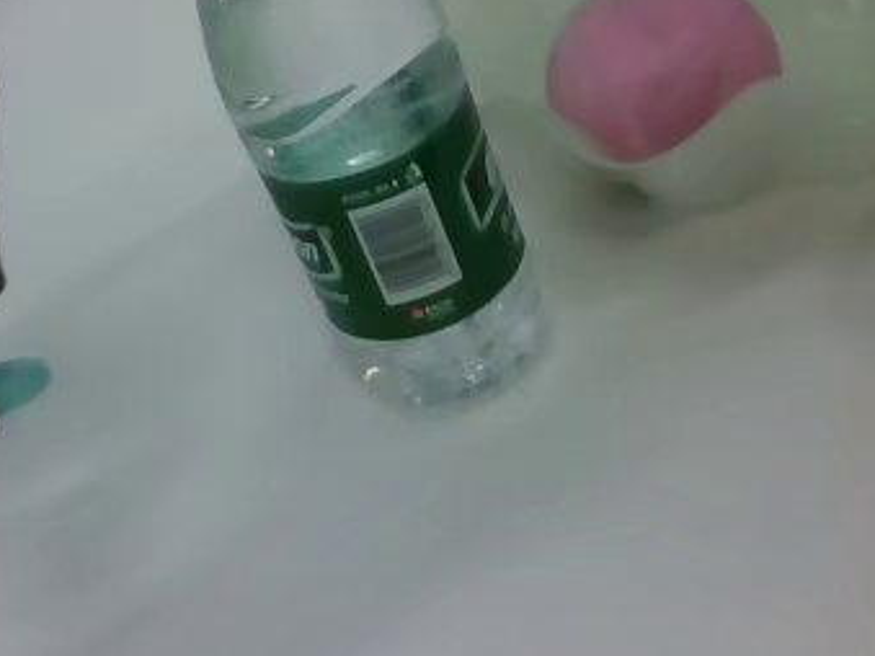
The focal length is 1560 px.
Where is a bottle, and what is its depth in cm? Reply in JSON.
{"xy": [331, 52], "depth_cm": 36.9}
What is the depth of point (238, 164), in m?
0.584
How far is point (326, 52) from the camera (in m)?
0.369
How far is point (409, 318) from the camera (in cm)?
40.6
